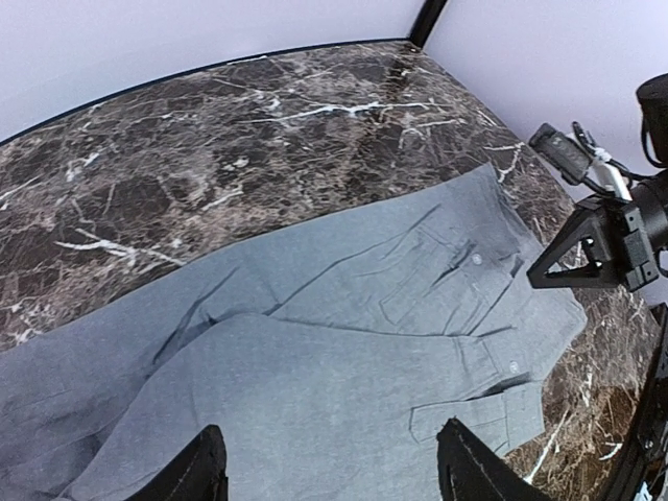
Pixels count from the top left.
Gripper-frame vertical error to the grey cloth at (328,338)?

82 millimeters down

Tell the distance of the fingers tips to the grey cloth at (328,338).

176 millimeters

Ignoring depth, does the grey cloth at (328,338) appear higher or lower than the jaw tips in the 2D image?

higher

